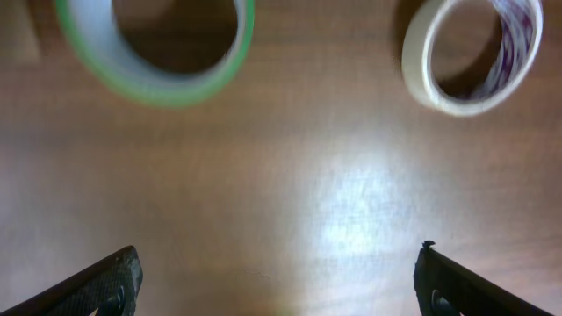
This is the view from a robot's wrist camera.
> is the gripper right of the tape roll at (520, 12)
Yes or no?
no
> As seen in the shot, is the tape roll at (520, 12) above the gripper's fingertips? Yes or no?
yes
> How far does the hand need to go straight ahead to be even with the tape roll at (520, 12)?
153 millimeters
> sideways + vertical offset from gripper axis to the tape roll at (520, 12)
169 millimeters right, 81 millimeters up
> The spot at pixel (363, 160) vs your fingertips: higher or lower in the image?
higher
